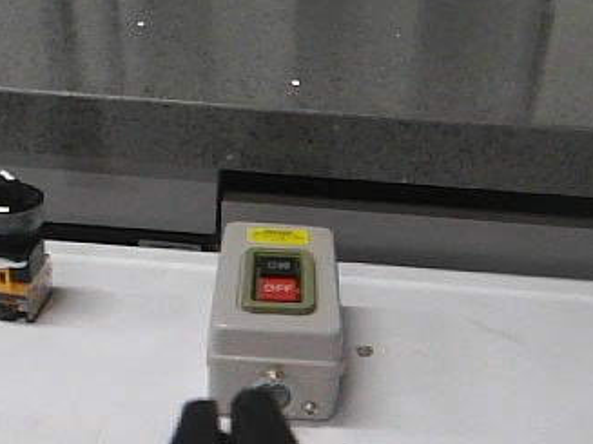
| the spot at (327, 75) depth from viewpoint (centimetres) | 55.3 |
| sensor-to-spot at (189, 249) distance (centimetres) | 54.2 |
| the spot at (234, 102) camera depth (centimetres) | 49.4 |
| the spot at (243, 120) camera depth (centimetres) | 49.1 |
